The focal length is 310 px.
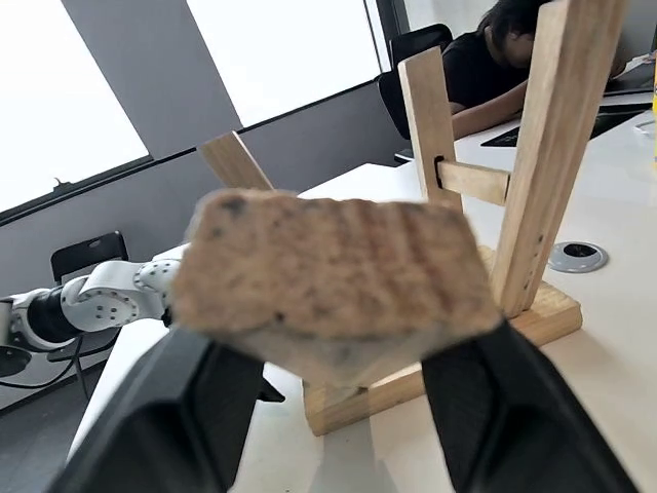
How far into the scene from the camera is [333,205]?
63 mm

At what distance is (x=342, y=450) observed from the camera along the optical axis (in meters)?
0.236

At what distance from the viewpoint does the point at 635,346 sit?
0.754 ft

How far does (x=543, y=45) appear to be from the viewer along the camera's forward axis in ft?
0.485

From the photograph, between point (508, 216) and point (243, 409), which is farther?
point (508, 216)

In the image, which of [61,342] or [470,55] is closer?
[61,342]

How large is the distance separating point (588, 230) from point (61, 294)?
583 millimetres

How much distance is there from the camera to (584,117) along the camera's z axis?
0.157 m

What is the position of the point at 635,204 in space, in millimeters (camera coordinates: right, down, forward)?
(372, -70, 379)

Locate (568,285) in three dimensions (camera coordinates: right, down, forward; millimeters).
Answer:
(229, 23, 305)

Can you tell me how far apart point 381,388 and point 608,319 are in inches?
7.75

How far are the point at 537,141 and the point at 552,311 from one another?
0.152 metres

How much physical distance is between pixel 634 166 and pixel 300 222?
2.032 ft

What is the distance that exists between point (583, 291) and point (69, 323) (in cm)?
50.6

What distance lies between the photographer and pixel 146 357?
62 millimetres

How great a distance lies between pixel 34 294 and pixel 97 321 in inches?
3.36

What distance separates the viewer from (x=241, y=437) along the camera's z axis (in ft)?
0.258

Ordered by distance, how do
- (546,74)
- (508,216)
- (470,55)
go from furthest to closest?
(470,55) > (508,216) > (546,74)

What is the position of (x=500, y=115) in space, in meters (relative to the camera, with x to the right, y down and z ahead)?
(0.483, -0.421, 0.901)

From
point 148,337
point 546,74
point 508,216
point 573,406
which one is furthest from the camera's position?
point 148,337

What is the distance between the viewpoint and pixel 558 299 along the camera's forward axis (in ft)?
0.859

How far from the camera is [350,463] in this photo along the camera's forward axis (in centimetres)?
22.5

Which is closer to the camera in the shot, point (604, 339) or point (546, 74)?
point (546, 74)
